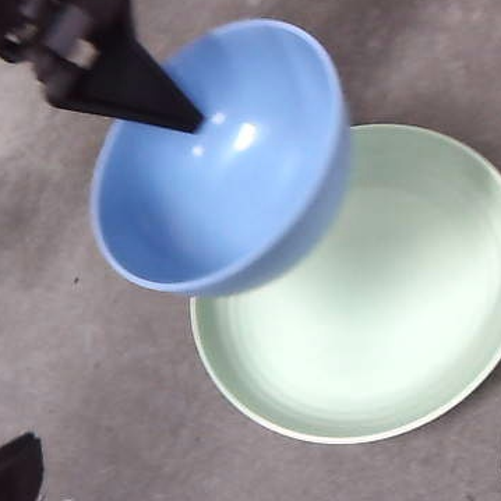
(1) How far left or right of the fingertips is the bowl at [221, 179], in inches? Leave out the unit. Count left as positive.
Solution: 1.1
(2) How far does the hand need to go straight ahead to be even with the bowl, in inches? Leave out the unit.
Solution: 9.4
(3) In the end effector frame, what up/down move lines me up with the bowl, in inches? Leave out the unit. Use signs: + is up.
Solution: 0.4
